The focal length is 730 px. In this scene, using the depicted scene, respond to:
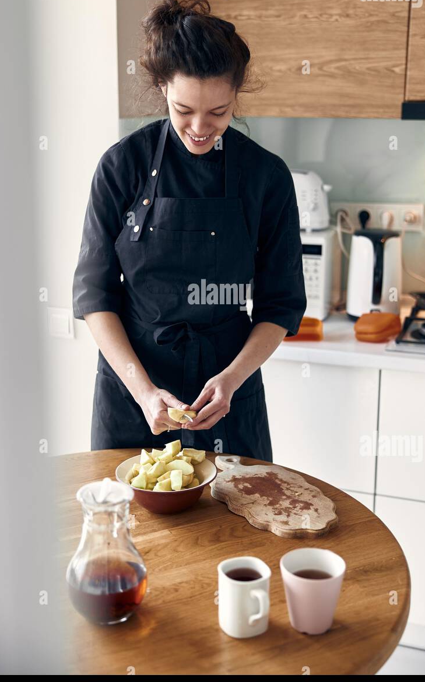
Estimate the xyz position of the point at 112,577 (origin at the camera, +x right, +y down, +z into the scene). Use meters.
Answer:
(-0.11, 0.27, 0.84)

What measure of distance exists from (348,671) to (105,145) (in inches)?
65.3

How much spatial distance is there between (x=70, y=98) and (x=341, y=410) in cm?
120

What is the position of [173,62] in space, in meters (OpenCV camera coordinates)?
(-0.07, -0.48, 1.26)

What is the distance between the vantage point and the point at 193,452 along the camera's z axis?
1201mm

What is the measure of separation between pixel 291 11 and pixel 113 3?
531 mm

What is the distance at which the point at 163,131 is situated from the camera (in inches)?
57.5

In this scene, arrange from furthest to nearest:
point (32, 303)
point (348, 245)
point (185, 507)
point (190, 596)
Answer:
point (348, 245) → point (185, 507) → point (190, 596) → point (32, 303)

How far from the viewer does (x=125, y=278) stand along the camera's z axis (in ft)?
4.96

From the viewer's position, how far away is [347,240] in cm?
259

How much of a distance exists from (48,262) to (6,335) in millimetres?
39

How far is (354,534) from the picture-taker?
1.08 metres

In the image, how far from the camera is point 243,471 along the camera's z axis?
1260 mm

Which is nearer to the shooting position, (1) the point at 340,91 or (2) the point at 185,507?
(2) the point at 185,507

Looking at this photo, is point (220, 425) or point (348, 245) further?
point (348, 245)

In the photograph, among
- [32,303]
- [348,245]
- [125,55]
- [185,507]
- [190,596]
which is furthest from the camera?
[348,245]

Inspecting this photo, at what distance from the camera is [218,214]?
4.81 feet

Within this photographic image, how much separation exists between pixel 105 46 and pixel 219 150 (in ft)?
2.55

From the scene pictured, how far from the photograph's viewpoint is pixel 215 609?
914 millimetres

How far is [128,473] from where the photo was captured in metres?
1.16

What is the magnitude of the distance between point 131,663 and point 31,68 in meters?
0.69

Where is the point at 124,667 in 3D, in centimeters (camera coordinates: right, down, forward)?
(-10, 36, 81)

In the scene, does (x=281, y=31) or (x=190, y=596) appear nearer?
(x=190, y=596)
